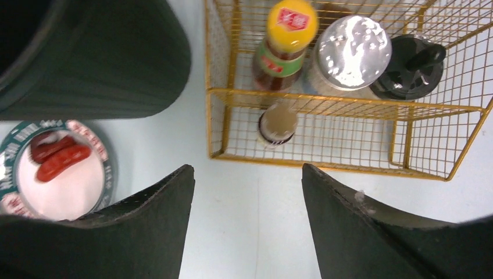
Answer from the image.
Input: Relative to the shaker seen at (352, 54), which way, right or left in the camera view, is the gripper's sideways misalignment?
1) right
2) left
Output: 2
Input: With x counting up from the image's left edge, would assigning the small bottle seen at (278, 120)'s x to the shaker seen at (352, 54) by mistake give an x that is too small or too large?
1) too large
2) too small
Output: 2
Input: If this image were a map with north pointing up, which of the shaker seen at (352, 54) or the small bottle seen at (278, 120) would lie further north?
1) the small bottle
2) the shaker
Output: 2
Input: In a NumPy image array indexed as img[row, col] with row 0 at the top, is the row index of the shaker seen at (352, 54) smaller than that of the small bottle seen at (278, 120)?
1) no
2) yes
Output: 2
